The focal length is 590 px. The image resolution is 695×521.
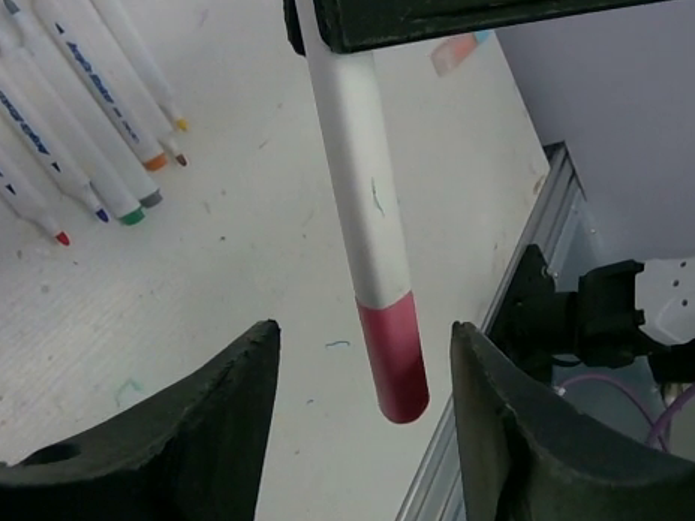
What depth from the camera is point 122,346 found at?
0.300 metres

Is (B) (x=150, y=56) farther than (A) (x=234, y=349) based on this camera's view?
Yes

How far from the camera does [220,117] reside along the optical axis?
0.356 meters

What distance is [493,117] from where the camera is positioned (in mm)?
629

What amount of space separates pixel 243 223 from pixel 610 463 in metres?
0.315

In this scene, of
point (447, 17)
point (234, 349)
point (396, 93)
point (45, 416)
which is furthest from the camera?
point (396, 93)

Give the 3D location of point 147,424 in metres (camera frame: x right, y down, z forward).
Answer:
(-0.028, 0.023, 0.088)

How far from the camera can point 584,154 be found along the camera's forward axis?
757 mm

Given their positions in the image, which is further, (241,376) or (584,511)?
(241,376)

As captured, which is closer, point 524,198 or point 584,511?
point 584,511

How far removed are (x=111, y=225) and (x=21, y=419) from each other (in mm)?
95

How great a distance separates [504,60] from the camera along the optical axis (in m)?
0.665

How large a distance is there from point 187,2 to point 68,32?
0.084 m

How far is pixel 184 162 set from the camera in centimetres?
33.0

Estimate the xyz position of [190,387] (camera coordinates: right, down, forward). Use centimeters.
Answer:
(-2.6, 2.1, 10.3)

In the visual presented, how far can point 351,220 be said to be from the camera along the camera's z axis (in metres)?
0.114

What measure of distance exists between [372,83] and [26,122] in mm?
219

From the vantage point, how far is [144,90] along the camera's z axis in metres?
0.311

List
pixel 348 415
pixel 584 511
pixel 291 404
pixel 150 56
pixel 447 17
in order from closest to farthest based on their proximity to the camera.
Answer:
pixel 584 511 → pixel 447 17 → pixel 150 56 → pixel 291 404 → pixel 348 415

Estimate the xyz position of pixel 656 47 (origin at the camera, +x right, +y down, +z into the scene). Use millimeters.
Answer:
(355, -245, 626)

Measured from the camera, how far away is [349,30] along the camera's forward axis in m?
0.097

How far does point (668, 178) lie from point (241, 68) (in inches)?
23.59

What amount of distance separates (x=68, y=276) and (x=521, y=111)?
56.1 cm
